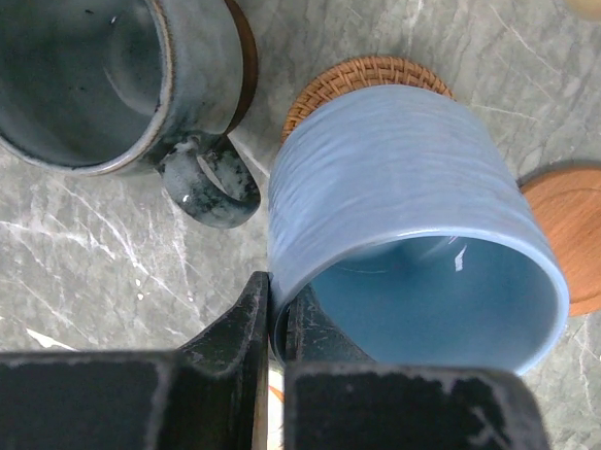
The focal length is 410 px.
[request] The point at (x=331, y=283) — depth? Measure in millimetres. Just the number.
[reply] 188
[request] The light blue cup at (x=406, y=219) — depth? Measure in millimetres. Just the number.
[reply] 101
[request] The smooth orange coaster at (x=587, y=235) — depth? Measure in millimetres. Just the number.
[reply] 219
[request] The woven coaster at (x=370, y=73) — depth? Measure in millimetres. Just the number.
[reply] 205
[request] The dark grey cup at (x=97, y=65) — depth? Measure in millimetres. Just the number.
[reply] 203
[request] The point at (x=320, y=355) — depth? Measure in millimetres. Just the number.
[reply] 73
